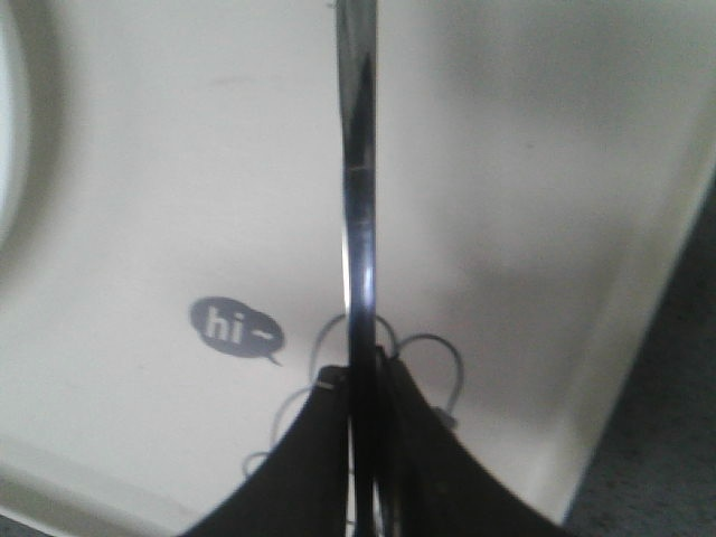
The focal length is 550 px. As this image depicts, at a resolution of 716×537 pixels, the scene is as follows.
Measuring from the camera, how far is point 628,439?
17.6 cm

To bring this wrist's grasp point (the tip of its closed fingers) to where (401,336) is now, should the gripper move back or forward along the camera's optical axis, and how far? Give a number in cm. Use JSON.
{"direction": "forward", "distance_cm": 5.9}

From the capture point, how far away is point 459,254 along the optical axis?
0.560ft

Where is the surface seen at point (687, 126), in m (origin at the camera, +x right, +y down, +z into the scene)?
(0.095, -0.037, 0.158)

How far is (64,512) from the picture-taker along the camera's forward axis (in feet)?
0.638

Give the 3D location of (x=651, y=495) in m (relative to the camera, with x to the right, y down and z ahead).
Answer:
(0.095, 0.077, 0.178)

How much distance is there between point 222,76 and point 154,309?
0.077 metres

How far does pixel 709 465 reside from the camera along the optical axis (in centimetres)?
17.5

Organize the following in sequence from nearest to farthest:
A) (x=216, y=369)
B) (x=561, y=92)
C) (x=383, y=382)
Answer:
1. (x=383, y=382)
2. (x=561, y=92)
3. (x=216, y=369)

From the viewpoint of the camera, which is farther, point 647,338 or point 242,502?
point 647,338

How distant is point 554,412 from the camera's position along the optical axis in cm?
17.5

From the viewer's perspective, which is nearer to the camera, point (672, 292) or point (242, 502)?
point (242, 502)

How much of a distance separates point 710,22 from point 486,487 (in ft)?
0.497

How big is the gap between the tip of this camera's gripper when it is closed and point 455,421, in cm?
7.2

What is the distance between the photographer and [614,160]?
0.163m

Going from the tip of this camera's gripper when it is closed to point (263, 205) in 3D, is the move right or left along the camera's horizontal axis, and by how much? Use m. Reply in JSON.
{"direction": "left", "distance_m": 0.032}

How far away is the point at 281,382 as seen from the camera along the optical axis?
0.181 metres

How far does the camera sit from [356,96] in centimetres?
10.7

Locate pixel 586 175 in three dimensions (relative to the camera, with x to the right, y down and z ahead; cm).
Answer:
(6.9, -2.4, 16.4)

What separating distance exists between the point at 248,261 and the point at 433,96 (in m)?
0.076

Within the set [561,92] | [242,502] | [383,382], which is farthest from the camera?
[561,92]

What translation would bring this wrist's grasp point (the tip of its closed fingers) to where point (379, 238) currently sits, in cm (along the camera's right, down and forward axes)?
(0.5, -3.7, 5.6)

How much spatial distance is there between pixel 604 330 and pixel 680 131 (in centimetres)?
6.2

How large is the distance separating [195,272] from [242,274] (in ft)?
0.050

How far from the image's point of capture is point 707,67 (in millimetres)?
156

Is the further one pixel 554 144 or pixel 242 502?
pixel 554 144

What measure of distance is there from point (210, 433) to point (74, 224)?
0.081 metres
